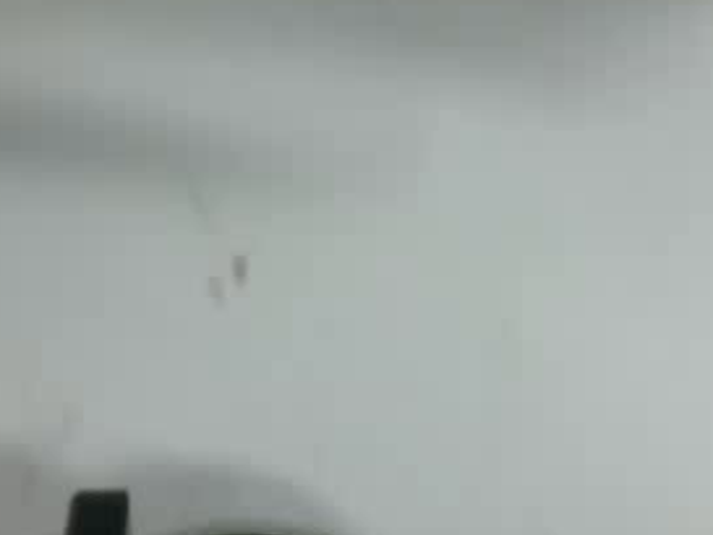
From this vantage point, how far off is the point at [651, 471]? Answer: approximately 0.542 m
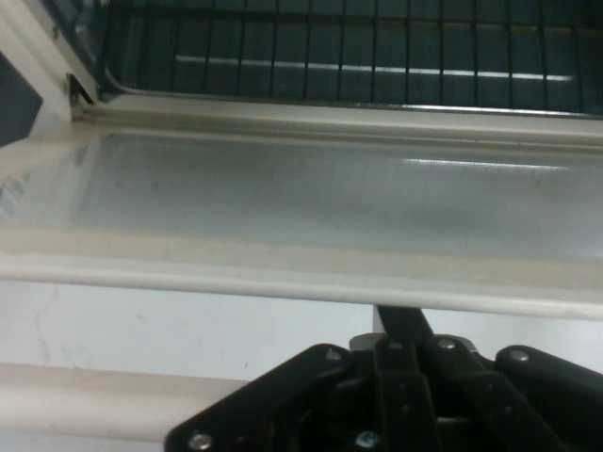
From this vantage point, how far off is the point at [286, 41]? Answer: approximately 0.417 m
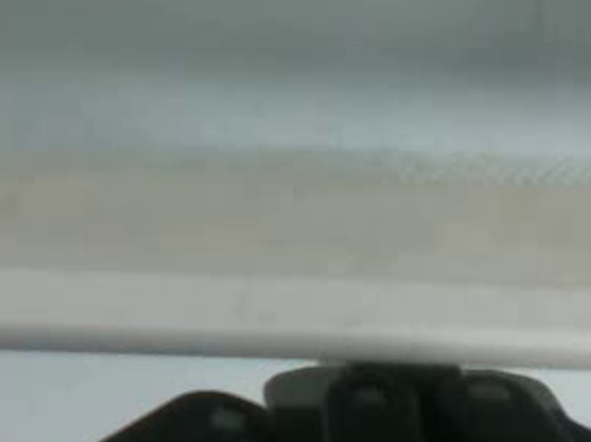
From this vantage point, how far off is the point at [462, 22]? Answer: approximately 0.364 m
